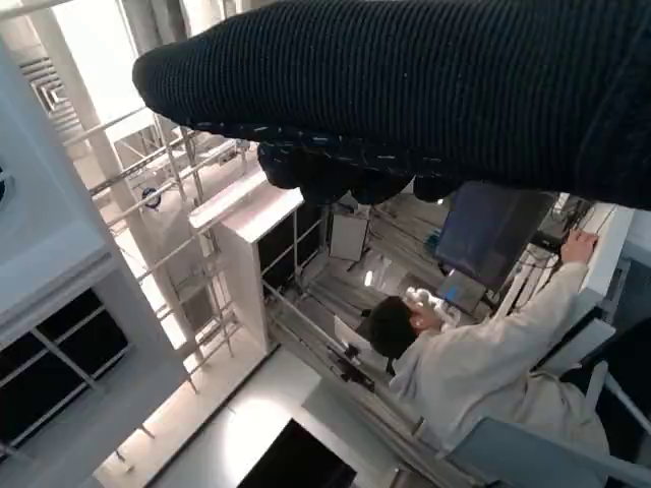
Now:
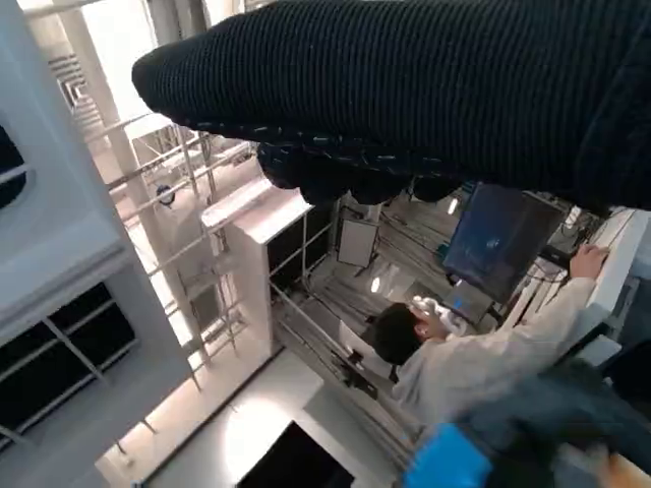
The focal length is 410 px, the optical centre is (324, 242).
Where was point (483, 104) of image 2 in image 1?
on the gripper
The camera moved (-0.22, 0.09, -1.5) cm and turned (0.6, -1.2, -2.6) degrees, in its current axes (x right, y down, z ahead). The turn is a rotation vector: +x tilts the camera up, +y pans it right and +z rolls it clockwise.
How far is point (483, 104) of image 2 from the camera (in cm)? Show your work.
Same point in image 1: it moves with the camera, so can't triangulate
Depth ≈ 5.9 cm
